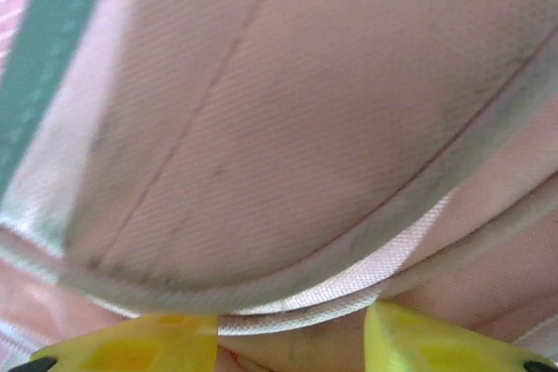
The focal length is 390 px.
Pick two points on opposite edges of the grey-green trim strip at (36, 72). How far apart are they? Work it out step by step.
Physical span ≈ 1.1 cm
Edge pixels: (7, 60), (60, 83)
Span in pixels = √((60 - 7)² + (83 - 60)²) = 58 px
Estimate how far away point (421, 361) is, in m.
0.065
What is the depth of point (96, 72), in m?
0.070
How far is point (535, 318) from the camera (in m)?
0.090
